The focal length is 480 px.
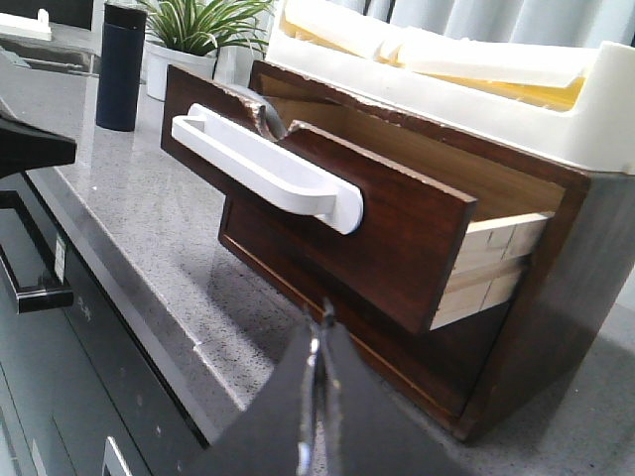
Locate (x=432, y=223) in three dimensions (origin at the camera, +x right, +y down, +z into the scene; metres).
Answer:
(0.055, -0.002, 0.242)

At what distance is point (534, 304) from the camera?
309 mm

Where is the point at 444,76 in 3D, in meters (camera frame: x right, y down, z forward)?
(0.091, -0.111, 0.360)

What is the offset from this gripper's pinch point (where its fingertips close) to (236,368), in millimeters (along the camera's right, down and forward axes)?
(-66, 76, 257)

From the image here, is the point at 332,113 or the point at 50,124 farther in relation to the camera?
the point at 50,124

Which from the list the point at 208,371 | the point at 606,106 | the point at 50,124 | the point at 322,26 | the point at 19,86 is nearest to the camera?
the point at 606,106

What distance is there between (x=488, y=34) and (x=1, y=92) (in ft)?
3.17

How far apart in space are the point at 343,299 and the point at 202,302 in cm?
13.0

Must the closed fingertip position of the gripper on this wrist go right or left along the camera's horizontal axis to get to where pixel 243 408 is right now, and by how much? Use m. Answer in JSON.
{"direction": "left", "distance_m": 0.055}

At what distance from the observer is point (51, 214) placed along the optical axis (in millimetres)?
671

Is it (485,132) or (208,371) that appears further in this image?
(208,371)

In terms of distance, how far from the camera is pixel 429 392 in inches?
14.72

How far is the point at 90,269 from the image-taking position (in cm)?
56.9

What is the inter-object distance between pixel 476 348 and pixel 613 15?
2.272 feet

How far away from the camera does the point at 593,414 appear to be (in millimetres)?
439

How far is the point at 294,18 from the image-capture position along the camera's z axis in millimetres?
466

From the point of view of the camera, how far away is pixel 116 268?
507 millimetres

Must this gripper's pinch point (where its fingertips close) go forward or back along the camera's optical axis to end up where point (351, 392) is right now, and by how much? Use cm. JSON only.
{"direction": "back", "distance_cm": 3.5}

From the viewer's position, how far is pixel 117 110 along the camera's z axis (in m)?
0.89

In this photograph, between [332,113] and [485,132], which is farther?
[332,113]

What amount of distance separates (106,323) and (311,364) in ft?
1.69

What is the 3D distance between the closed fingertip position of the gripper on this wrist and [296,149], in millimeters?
216

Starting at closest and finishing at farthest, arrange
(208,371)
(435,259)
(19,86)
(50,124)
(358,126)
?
(435,259) → (208,371) → (358,126) → (50,124) → (19,86)

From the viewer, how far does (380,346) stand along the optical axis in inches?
15.96

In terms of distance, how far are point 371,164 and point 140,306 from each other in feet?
0.99

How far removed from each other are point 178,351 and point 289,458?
0.37 metres

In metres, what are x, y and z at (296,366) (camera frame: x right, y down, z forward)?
(-0.005, 0.026, 0.091)
